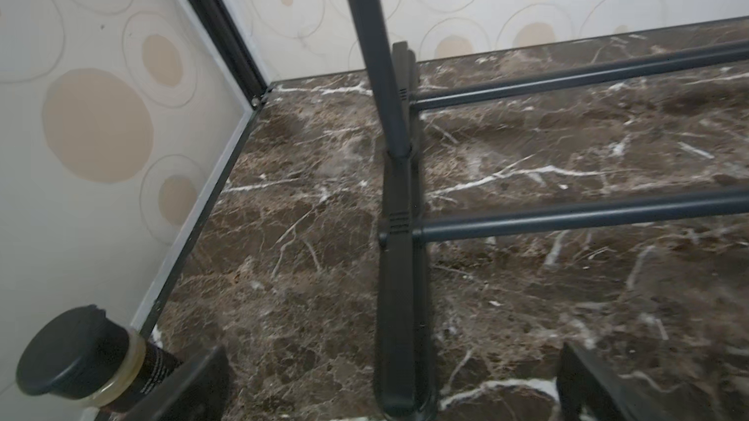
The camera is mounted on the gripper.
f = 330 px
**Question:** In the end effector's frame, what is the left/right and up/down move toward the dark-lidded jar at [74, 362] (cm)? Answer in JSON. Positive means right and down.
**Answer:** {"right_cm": -16.2, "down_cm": 6.8}

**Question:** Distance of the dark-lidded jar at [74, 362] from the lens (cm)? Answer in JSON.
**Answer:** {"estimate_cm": 16.9}

